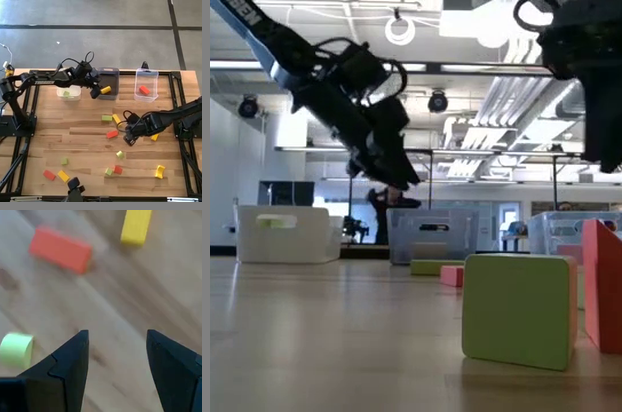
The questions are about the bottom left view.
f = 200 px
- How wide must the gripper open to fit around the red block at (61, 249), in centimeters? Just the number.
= 3.2
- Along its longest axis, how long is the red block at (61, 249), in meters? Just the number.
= 0.063
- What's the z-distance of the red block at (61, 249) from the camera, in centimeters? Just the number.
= 20.1
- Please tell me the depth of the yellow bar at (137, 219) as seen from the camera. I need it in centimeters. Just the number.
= 19.4
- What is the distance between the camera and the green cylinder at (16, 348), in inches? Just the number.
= 8.1
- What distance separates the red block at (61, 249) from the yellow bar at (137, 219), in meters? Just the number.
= 0.083
